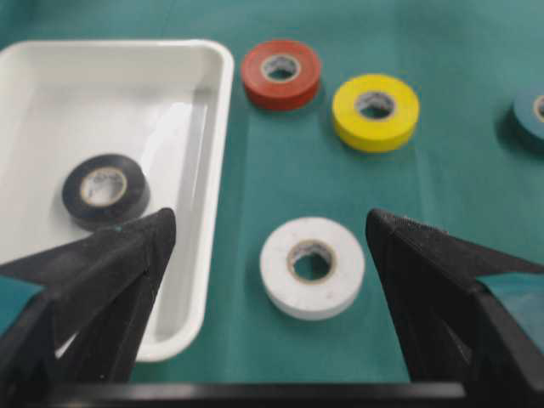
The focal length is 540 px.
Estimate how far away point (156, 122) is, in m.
0.497
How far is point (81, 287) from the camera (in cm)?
10.0
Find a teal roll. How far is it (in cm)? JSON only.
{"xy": [529, 101], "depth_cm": 46.9}
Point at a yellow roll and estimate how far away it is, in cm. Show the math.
Pixel: (375, 106)
Opposite edges: (332, 113), (418, 113)
Size in pixels = 418 - 332 = 86 px
Real size ~ 7.3 cm
Distance from the camera = focal length * real size / size in pixels = 540 * 7.3 / 86 = 45.8 cm
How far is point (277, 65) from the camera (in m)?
0.512
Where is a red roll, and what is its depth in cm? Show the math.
Pixel: (280, 68)
Opposite edges: (241, 75), (320, 75)
Size in pixels = 320 - 241 = 79 px
Real size ~ 7.2 cm
Distance from the camera = focal length * real size / size in pixels = 540 * 7.2 / 79 = 49.2 cm
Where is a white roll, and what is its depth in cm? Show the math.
Pixel: (307, 299)
Opposite edges: (260, 269), (364, 269)
Size in pixels = 364 - 260 = 104 px
Real size ~ 7.5 cm
Distance from the camera = focal length * real size / size in pixels = 540 * 7.5 / 104 = 38.9 cm
